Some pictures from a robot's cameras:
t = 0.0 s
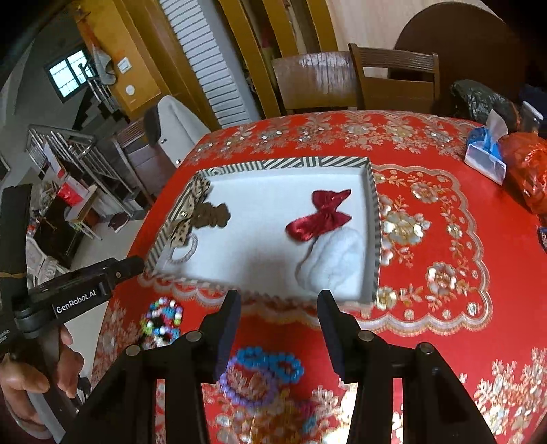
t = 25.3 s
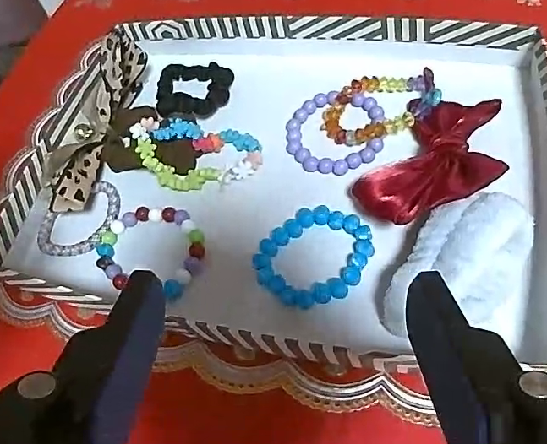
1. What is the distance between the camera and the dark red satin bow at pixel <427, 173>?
271 mm
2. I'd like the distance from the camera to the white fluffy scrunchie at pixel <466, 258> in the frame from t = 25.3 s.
224 mm
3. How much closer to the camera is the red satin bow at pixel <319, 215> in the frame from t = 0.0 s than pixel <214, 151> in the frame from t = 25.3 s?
78 mm
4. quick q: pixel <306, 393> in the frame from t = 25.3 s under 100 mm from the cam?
no
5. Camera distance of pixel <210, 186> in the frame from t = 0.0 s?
411 mm
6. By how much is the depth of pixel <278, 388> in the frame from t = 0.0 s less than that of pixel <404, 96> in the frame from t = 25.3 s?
148 mm
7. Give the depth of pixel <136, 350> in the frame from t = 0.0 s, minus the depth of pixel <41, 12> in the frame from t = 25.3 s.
-796 mm
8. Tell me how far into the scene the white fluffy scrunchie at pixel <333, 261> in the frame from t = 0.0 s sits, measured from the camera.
208 mm
